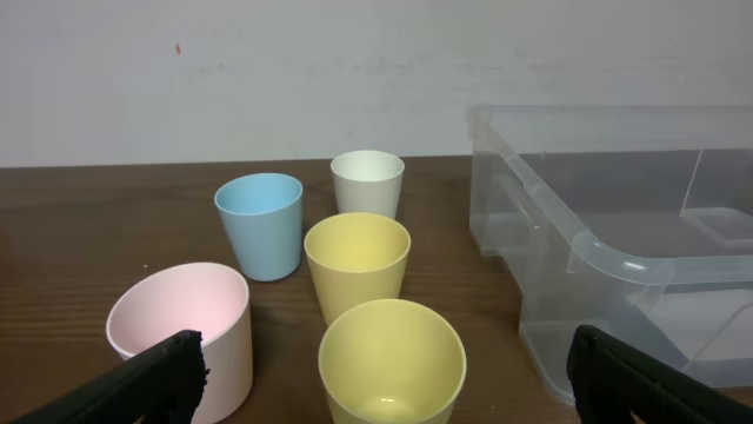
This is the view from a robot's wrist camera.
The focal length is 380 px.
### Suppose the camera were aimed squarely at the yellow cup at (x=357, y=243). Which way, left or right, should it pan to center the pink cup at (x=192, y=298)?
left

### Should a rope on the light blue cup at (x=257, y=200) be pulled leftwards to centre it in the frame?
no

### If y coordinates were measured upward from the bottom edge of the photo, which of the pink cup at (x=192, y=298) or the light blue cup at (x=257, y=200) would have the larger y?
the light blue cup

### Would lifting the light blue cup at (x=257, y=200) straight up in the picture leave it on the left side of the image?
yes

### Does a push to the right in the image carry the yellow cup at (x=357, y=243) toward or away from the pink cup at (x=192, y=298)?
away from

